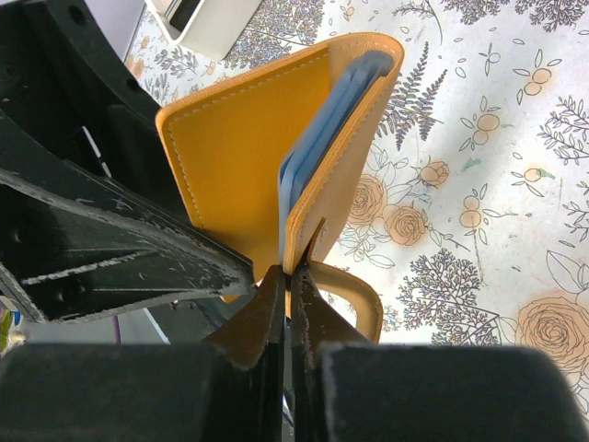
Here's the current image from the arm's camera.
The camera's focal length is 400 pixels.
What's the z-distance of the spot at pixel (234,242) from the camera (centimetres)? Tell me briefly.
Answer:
Roughly 14.9 centimeters from the viewpoint.
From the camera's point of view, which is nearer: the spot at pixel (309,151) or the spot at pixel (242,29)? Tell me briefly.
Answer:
The spot at pixel (309,151), I think.
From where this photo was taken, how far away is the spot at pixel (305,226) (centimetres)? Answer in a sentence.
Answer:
The camera is 12.4 centimeters from the spot at pixel (305,226).
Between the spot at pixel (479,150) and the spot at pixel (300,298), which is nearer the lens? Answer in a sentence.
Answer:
The spot at pixel (300,298) is closest.
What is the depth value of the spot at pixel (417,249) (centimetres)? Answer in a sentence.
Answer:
Its depth is about 26.7 centimeters.
